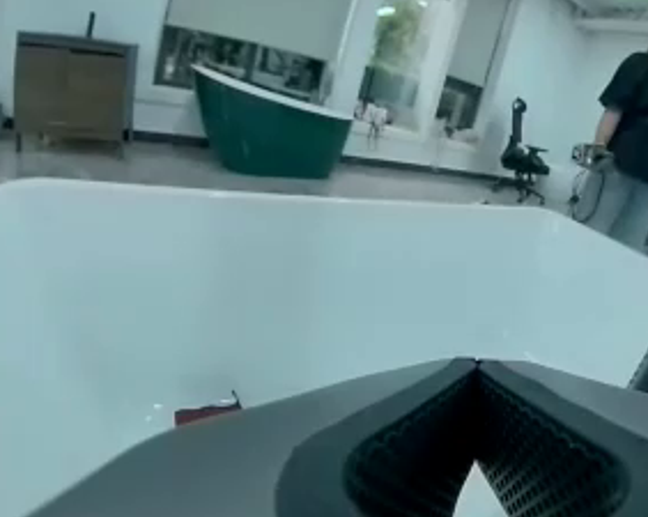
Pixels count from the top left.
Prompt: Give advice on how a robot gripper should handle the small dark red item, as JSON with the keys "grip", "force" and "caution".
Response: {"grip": "close the fingers on opposite sides of the item", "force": "gentle", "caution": "avoid scraping the glossy white surface around it"}

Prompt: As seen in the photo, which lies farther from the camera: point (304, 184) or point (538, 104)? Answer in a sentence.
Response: I'd go with point (538, 104).

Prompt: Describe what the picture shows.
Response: A gripper reaches into a glossy white tub in a bright room, with a green bathtub, a cabinet, windows, an office chair and a partly visible person in the background.

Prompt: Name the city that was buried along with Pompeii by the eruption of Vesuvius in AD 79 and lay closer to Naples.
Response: Herculaneum was buried by the same eruption of Vesuvius.

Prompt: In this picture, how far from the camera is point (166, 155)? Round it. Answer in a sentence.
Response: Its depth is about 9 ft.

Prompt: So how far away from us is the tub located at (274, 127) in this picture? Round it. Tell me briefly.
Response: 8 ft from the camera.

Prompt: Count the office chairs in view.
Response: One office chair

